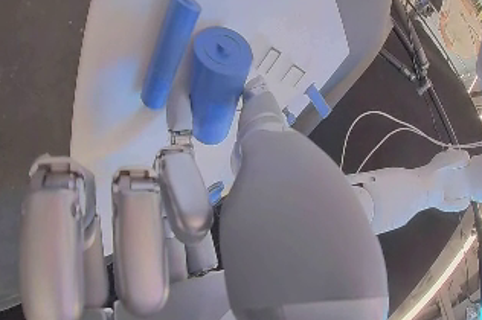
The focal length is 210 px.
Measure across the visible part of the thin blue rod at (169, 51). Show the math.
Physical size ~ 1.3 cm
Edges: (155, 47), (183, 56)
Size in pixels = sqrt((183 - 155)**2 + (56 - 47)**2) = 29 px
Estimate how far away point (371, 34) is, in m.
0.338
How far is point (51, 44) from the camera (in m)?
0.065
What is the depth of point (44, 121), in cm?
8.6
